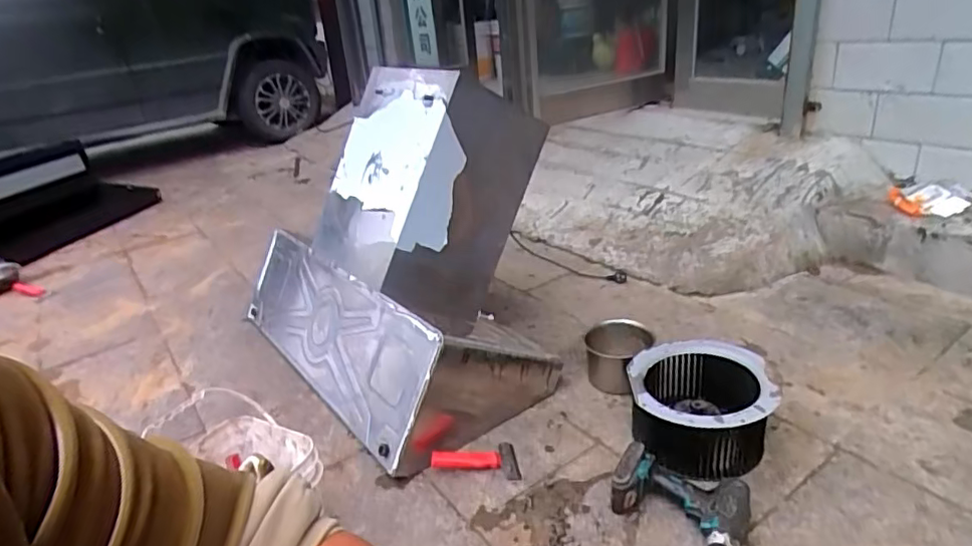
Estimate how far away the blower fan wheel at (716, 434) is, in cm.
110.6
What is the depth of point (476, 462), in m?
1.097
